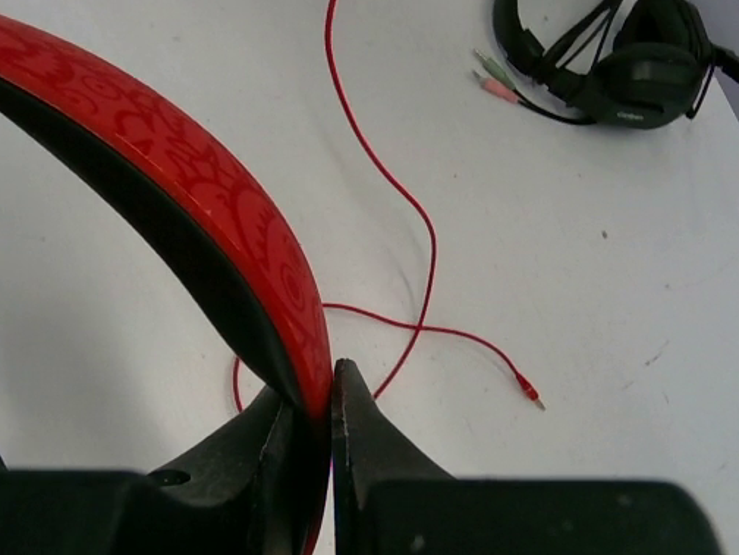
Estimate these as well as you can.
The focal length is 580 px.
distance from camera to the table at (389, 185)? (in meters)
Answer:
0.447m.
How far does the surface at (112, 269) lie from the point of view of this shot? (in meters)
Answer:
0.365m.
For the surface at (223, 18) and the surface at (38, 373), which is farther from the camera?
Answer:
The surface at (223, 18).
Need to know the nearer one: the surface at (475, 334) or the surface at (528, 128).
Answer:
The surface at (475, 334).
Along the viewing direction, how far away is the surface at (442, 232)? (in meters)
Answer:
0.451m.
